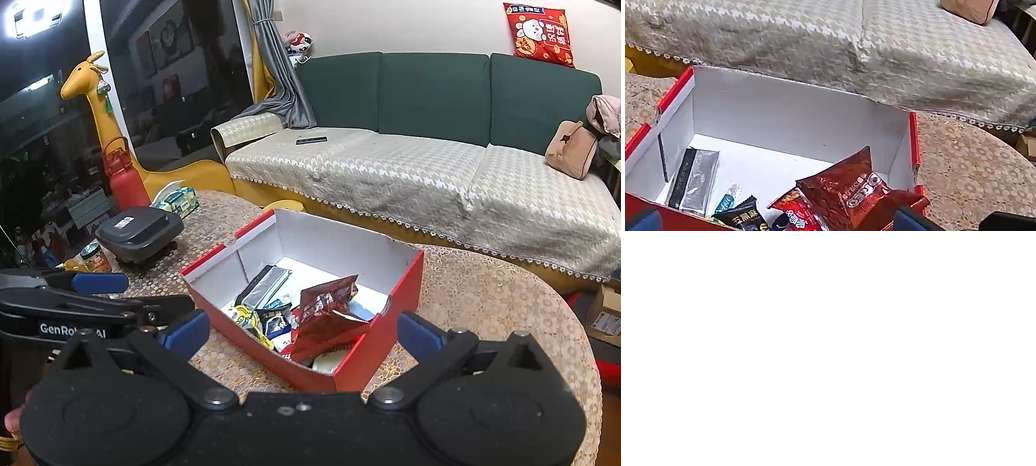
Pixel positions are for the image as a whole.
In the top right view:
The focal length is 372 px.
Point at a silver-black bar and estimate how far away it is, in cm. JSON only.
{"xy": [695, 181], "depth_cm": 41.5}
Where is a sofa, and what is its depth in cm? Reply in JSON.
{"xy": [782, 24], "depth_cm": 101.7}
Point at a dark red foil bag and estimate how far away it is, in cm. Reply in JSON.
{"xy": [851, 193], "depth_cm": 30.3}
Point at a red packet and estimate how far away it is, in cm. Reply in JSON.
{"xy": [804, 223], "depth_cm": 34.1}
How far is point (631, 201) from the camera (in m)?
0.286
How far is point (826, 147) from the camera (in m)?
0.475
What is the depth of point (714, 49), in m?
1.095
